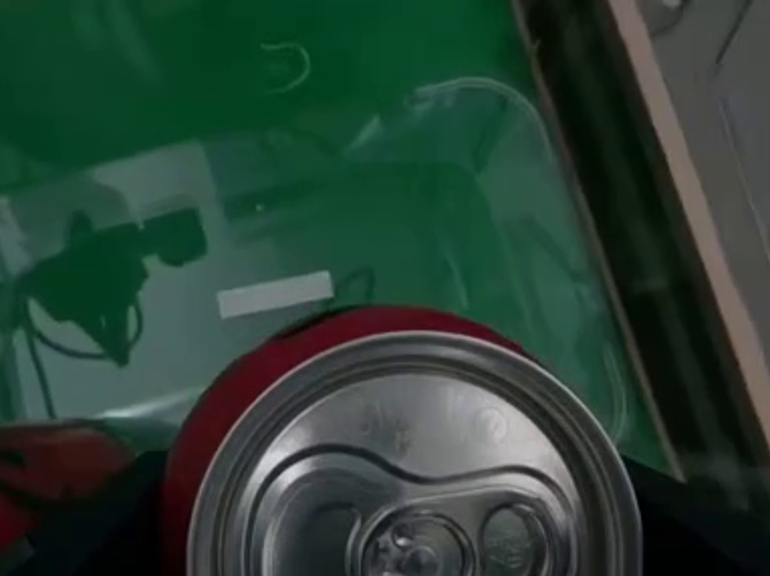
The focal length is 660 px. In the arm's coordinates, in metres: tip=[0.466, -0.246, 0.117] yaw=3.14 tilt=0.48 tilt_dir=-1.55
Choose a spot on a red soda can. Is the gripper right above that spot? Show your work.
Red soda can: at (408, 532)
Spot straight below the gripper: (365, 475)
Offset right in the picture ≈ 0.002 m
Offset up in the picture ≈ -0.004 m
Picture right, in the arm's axes = (cos(yaw), sin(yaw)) = (cos(3.14), sin(3.14)) = (-1.000, 0.002)
Picture up, in the arm's axes = (-sin(yaw), cos(yaw)) = (-0.002, -1.000)
Move = offset right × picture right + offset up × picture up = 0.002 × (-1.000, 0.002) + (-0.004) × (-0.002, -1.000) = (-0.002, 0.004) m
New position = tip + move = (0.466, -0.246) + (-0.002, 0.004) = (0.464, -0.242) m
Distance to move = √((-0.002)² + 0.004²) = 0.004 m
Lined up (within 0.02 m)? 0.004 < 0.02, so yes
